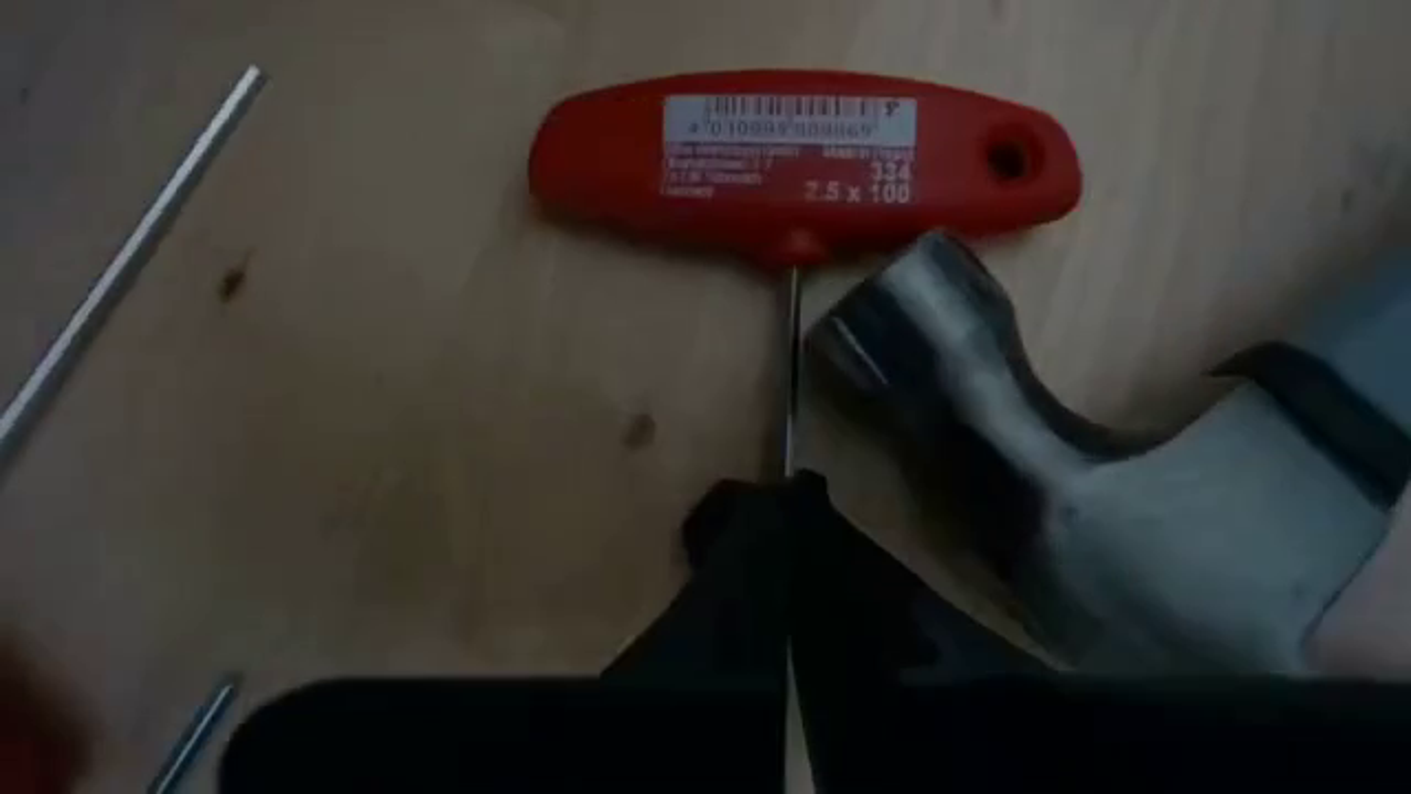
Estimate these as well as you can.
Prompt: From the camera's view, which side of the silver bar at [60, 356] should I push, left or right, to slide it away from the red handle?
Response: right

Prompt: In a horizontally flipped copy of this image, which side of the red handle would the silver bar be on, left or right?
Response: right

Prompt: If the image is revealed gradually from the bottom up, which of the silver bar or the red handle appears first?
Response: the silver bar

